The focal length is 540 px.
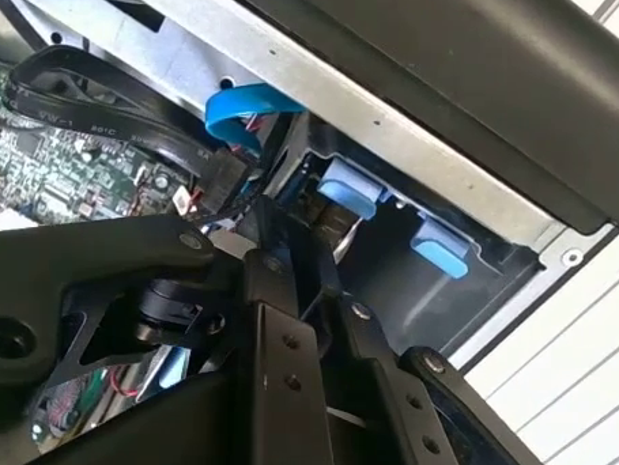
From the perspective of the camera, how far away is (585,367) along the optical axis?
365 millimetres

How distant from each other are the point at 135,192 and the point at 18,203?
7.2 centimetres

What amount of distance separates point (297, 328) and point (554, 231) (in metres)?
0.07

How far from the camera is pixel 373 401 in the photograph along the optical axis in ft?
0.31

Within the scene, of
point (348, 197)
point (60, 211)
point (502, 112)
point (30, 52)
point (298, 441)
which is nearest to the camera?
point (298, 441)

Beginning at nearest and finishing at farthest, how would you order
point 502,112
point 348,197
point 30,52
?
point 502,112
point 348,197
point 30,52

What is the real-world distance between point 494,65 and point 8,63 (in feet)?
0.83

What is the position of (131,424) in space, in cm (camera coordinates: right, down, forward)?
(-2.4, 2.6, 7.0)

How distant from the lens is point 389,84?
0.12 metres

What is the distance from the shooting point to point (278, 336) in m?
0.09

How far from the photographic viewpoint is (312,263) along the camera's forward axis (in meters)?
0.14

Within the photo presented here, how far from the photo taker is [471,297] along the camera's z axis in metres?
0.17

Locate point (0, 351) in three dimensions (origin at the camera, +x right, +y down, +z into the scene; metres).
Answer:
(-0.040, 0.016, 0.066)

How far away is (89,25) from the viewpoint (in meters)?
0.18

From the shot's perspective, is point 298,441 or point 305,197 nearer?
point 298,441

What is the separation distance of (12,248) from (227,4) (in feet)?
0.22

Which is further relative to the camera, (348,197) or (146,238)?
(348,197)

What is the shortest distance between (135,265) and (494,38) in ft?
0.28

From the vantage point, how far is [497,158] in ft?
0.41

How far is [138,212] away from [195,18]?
20.2 cm

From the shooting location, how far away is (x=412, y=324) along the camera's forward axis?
0.20 m

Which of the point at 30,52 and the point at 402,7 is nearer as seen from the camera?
the point at 402,7

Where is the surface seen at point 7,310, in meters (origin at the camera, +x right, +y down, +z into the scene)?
(-0.041, 0.011, 0.069)
